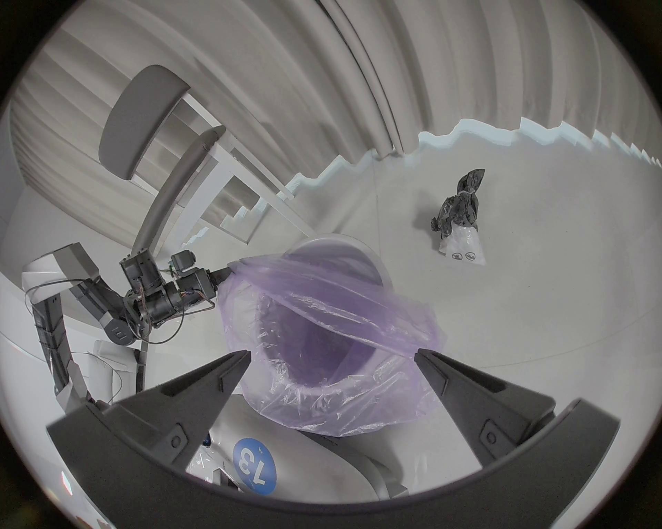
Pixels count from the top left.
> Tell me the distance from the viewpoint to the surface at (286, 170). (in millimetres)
781 mm
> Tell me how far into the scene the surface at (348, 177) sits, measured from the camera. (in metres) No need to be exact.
0.66 m
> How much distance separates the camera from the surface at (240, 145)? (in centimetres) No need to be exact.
53 cm
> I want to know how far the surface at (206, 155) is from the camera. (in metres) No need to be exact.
0.26 m
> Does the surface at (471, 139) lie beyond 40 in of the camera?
No
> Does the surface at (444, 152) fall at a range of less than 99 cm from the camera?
Yes
